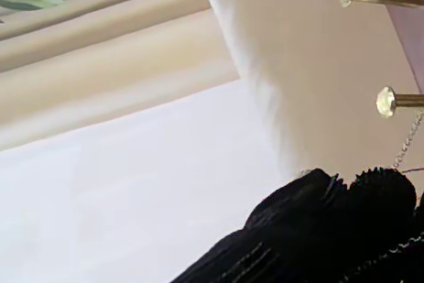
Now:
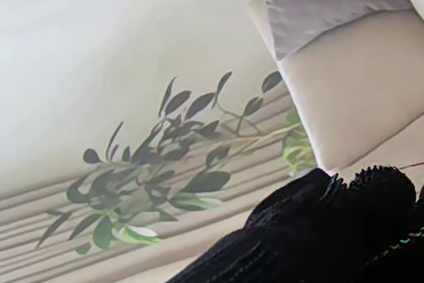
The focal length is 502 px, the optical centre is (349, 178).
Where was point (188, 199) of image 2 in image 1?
out of view
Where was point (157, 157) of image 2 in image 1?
out of view
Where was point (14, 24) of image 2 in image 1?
out of view
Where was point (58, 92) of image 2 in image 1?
out of view
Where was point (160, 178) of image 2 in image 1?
out of view
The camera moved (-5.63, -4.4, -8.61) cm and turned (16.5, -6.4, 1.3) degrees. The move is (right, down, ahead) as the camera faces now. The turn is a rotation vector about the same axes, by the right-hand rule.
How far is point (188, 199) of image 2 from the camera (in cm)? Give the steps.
Match in image 1: out of view, so can't triangulate
Depth by eye ≈ 58.7 cm
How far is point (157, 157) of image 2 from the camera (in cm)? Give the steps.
Match in image 1: out of view, so can't triangulate
Depth by eye ≈ 65.6 cm
